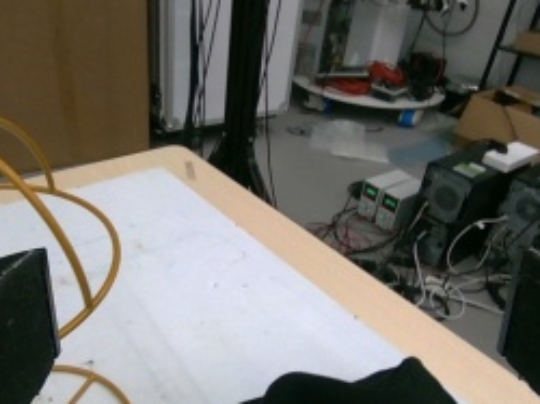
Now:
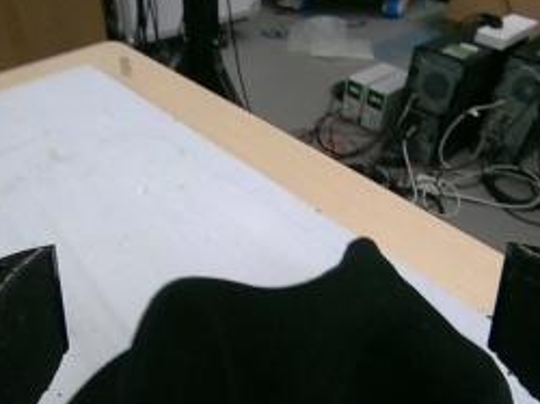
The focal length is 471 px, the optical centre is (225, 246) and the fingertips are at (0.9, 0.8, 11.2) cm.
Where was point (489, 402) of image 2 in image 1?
out of view
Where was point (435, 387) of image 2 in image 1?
out of view
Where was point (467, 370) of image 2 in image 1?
out of view
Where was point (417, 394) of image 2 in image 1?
out of view
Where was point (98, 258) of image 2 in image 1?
[181, 339]
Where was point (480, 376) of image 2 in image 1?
out of view
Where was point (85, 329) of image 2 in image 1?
[174, 397]
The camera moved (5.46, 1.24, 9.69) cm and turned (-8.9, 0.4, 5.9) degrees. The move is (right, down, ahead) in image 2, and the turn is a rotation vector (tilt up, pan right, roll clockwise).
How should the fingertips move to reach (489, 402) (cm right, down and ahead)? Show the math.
Match in image 1: out of view, so can't triangulate
Depth ≈ 14.1 cm
Right of the camera = (x − centre x) × depth / focal length = (489 − 225) × 14.1 / 471 = 7.9 cm
Down from the camera = (y − centre y) × depth / focal length = (402 − 246) × 14.1 / 471 = 4.7 cm
Offset = (right, down, depth) − fingertips = (7.9, 4.7, 14.1) − (0.9, 0.8, 11.2) = (7.0, 3.9, 2.9) cm
Is that point where the fingertips would close? no
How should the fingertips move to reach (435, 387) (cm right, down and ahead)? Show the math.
Match in image 1: out of view, so can't triangulate
Depth ≈ 13.3 cm
Right of the camera = (x − centre x) × depth / focal length = (435 − 225) × 13.3 / 471 = 5.9 cm
Down from the camera = (y − centre y) × depth / focal length = (387 − 246) × 13.3 / 471 = 4.0 cm
Offset = (right, down, depth) − fingertips = (5.9, 4.0, 13.3) − (0.9, 0.8, 11.2) = (5.0, 3.2, 2.1) cm
Is that point where the fingertips would close? no
